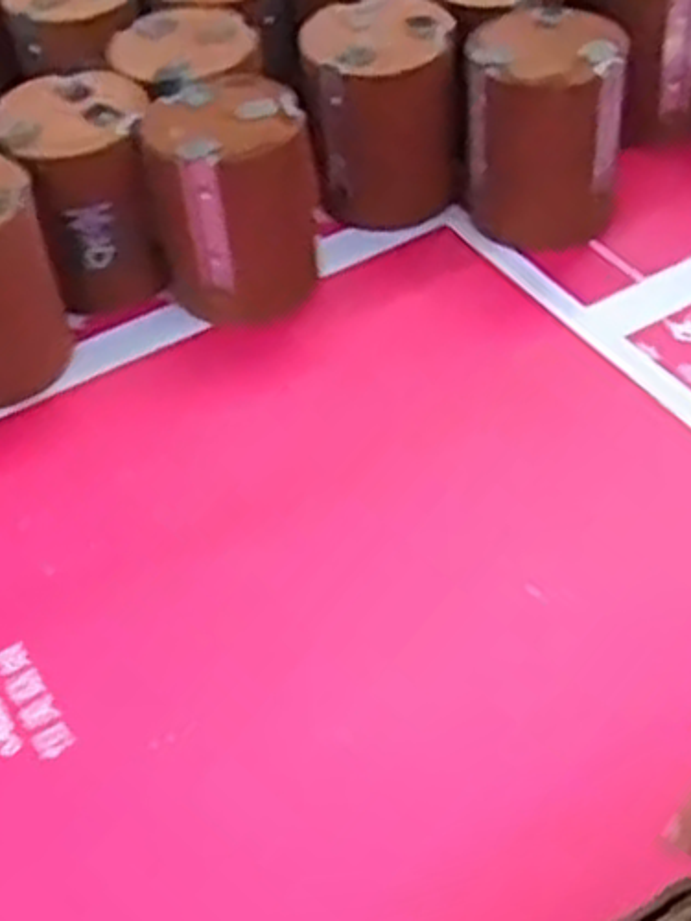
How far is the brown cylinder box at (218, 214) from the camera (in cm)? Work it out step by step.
Edge pixels: (229, 74), (228, 324)
True size ≈ 12.9 cm
Size in the image = √((229 − 228)² + (324 − 74)²) = 250 px
Focal length ≈ 1290 px
Distance = focal length × true size ÷ size in the image = 1290 × 12.9 ÷ 250 = 66.6 cm
